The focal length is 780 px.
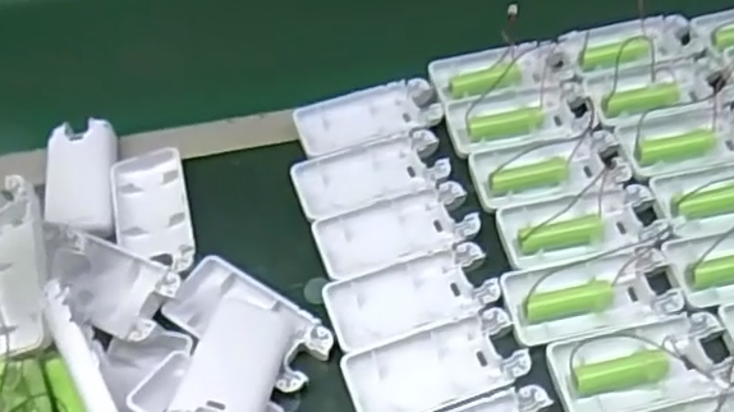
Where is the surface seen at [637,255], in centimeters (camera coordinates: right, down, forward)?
(15.6, 2.8, 45.4)

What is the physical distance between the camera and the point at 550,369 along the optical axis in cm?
41.6

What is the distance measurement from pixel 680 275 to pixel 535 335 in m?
0.091

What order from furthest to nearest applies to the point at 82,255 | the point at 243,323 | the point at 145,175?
the point at 145,175 > the point at 82,255 > the point at 243,323

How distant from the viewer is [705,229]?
0.461 m

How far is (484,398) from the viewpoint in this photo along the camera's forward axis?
1.334 feet

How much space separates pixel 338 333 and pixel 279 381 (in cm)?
4.1

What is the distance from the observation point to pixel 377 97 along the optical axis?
0.538m

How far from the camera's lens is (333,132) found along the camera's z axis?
52.9 cm

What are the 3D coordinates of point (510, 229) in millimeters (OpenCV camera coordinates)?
(86, 14, 469)

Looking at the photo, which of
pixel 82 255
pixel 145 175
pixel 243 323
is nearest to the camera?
pixel 243 323

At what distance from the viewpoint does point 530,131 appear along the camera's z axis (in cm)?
51.8

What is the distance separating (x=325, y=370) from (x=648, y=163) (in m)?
0.243

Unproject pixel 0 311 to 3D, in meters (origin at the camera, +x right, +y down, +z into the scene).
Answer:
(-0.196, 0.056, 0.420)

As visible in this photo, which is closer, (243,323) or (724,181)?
(243,323)

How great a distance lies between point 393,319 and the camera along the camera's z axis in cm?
44.8

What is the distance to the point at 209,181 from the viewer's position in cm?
50.4

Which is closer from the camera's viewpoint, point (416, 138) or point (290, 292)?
point (290, 292)

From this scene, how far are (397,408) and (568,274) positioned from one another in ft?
0.424

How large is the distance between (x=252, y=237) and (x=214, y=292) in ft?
0.153

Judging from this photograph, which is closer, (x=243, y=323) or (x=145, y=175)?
(x=243, y=323)

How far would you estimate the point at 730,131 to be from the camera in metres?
0.518
